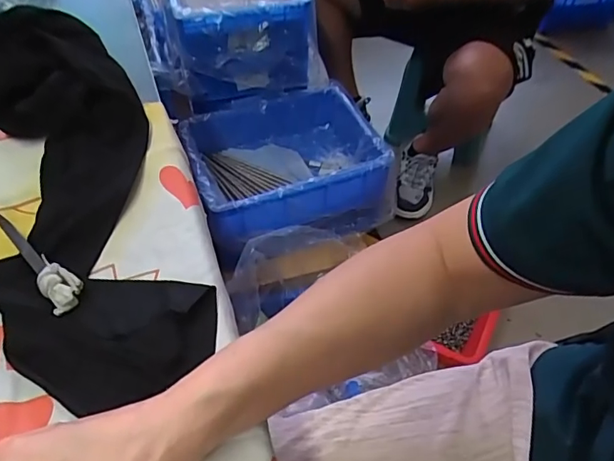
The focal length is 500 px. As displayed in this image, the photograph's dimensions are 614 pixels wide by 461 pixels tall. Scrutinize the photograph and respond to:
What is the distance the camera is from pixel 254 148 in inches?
47.64

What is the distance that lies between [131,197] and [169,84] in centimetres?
81.9

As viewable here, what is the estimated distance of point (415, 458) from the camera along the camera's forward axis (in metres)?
0.439

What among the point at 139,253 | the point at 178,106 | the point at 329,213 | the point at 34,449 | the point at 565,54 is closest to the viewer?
the point at 34,449

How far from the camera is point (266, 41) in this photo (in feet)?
3.609

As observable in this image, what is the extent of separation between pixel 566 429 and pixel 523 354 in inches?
2.75

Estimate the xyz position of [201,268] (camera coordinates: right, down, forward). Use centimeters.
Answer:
(-7.3, 2.6, 34.0)

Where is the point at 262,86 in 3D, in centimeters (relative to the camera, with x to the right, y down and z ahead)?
(-10.6, -34.1, 116.9)

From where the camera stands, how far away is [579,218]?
9.49 inches

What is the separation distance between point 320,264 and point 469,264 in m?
0.820

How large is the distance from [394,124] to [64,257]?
129.1 centimetres

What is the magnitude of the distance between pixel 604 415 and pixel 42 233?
0.435 m

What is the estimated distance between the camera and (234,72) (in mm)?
1124

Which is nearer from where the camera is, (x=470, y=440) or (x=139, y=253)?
(x=139, y=253)

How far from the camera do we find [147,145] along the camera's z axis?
41.6 cm

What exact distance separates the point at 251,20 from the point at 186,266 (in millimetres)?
850

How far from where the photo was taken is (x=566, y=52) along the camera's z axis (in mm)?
1709

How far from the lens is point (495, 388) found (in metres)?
0.450

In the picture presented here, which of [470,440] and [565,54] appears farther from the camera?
[565,54]

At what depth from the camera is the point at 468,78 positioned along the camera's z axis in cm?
100.9

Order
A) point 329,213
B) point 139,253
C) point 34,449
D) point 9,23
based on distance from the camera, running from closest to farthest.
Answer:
point 34,449 → point 139,253 → point 9,23 → point 329,213

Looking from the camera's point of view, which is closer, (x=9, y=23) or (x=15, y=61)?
(x=15, y=61)

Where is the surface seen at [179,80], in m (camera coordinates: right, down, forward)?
(-0.291, -0.341, 1.119)
